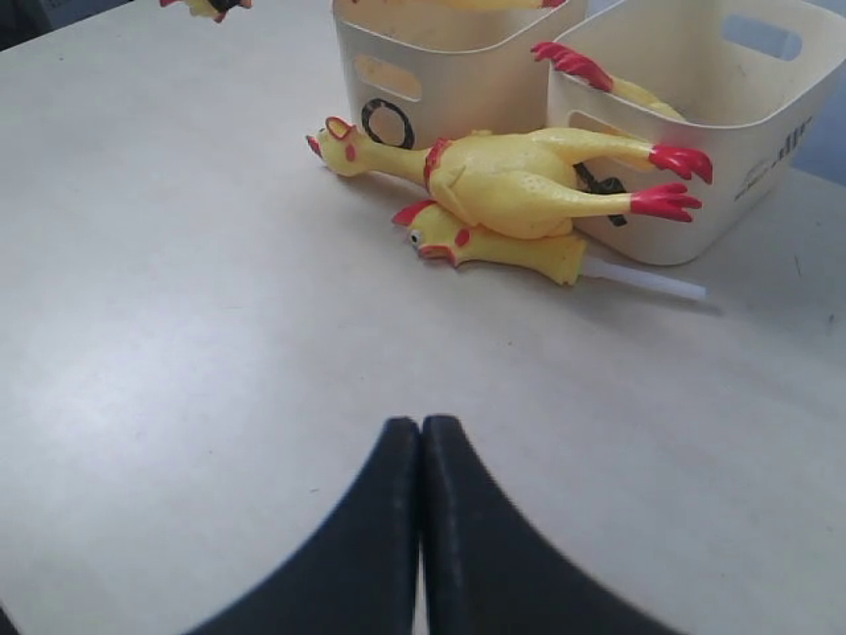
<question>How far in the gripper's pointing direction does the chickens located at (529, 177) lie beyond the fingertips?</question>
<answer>About 14.8 in, forward only.</answer>
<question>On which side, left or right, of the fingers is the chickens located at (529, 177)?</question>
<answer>The chickens located at (529, 177)? right.</answer>
